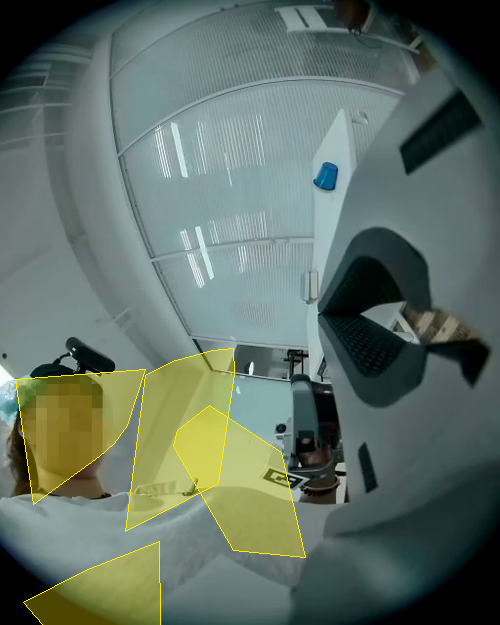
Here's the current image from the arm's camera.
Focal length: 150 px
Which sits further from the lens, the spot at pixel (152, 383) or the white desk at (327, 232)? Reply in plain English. The farther one is the spot at pixel (152, 383).
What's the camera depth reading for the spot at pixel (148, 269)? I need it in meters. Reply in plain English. Approximately 1.37 meters.
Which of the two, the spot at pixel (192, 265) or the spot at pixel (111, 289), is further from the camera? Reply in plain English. Farther: the spot at pixel (111, 289)
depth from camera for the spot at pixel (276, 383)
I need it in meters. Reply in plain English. The spot at pixel (276, 383) sits about 2.14 meters away.
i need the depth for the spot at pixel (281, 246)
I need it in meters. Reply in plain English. Depth: 0.98 meters.
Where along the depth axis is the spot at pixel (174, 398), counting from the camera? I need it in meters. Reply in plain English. 2.17 meters or so.
